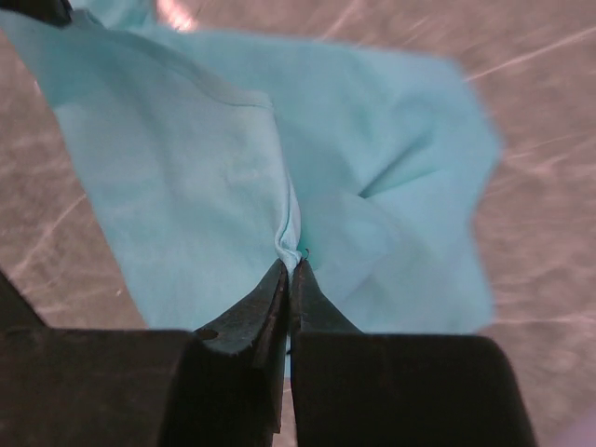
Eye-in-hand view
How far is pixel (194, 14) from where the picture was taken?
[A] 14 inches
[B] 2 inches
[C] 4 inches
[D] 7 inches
A
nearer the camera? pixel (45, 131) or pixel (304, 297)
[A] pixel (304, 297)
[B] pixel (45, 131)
A
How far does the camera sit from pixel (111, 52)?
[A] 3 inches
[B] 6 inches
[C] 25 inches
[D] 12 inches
D
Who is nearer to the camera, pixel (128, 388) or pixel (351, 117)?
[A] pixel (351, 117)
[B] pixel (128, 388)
B
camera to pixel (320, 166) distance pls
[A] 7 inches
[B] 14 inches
B
